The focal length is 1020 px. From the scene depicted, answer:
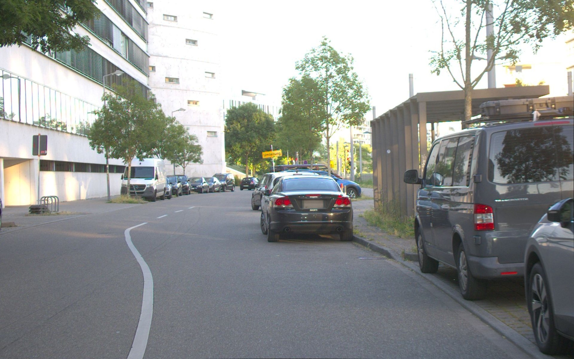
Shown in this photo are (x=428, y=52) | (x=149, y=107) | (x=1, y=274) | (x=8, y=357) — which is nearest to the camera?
(x=8, y=357)

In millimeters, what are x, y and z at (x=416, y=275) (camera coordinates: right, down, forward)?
(1856, 1401, 14433)

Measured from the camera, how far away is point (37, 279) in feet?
47.0

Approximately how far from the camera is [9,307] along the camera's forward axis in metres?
11.5

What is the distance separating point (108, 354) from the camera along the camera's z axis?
8384mm

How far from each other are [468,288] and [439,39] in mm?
7221

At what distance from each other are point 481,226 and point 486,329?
4.16ft

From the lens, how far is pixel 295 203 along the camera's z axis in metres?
20.8

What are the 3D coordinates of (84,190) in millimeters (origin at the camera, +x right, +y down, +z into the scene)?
(-12205, 870, 62221)

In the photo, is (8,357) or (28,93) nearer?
(8,357)

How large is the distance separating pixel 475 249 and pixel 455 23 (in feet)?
20.9

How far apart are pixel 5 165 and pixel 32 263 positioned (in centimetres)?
3078

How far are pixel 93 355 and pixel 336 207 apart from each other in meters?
12.7

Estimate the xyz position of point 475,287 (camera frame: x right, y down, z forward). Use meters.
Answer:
(2.08, 1.21, 11.17)

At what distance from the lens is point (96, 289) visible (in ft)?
42.9

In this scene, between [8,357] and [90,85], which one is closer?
[8,357]

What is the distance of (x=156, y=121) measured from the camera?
55596 mm

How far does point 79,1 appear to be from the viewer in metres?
18.5

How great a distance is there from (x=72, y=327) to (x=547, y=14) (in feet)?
31.4

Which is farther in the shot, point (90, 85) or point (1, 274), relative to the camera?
point (90, 85)

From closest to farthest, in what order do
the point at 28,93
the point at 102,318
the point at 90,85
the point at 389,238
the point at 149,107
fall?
the point at 102,318, the point at 389,238, the point at 28,93, the point at 149,107, the point at 90,85

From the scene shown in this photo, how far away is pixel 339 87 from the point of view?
1701 inches

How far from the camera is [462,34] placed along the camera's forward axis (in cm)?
1641
